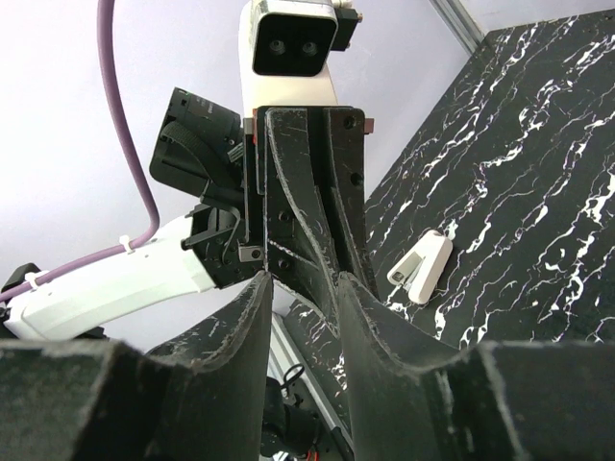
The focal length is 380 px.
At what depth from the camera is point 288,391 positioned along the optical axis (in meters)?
0.650

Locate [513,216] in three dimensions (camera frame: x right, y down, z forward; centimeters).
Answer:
(27.4, -2.4, 50.7)

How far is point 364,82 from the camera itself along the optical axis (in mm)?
744

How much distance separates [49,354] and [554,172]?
582 mm

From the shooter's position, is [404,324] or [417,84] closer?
[404,324]

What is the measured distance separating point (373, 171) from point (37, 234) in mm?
644

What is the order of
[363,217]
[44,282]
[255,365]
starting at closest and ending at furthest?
[255,365] < [363,217] < [44,282]

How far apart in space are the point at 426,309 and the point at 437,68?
0.536 meters

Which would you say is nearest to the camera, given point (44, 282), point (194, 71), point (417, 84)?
point (44, 282)

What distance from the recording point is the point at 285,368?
2.300ft

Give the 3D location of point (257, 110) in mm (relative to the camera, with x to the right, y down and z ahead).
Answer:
(-29, -66, 202)

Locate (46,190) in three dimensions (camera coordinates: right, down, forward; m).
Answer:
(-0.442, -0.073, 0.622)

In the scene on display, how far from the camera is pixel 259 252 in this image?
0.239 m

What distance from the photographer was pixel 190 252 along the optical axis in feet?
1.045

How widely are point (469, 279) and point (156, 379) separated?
0.527m

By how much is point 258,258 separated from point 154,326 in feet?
2.035

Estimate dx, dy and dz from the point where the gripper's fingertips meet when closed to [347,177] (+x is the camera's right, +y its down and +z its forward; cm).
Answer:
(2.1, -5.1, 5.7)

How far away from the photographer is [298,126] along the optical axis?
0.653 feet

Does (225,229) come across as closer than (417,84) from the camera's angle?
Yes

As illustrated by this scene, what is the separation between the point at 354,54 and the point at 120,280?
60.4cm

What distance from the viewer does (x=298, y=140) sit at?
0.199m

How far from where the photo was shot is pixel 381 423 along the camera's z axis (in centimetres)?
7.2

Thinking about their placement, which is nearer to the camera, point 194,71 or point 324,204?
point 324,204

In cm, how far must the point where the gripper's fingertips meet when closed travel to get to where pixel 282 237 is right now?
7.3

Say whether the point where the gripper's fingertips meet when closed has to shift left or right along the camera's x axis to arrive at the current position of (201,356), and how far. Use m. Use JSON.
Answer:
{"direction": "left", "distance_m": 0.019}

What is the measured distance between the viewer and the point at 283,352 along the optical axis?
0.731 m

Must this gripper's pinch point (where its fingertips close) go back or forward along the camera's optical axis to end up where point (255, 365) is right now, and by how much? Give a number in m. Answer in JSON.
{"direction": "back", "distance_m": 0.061}
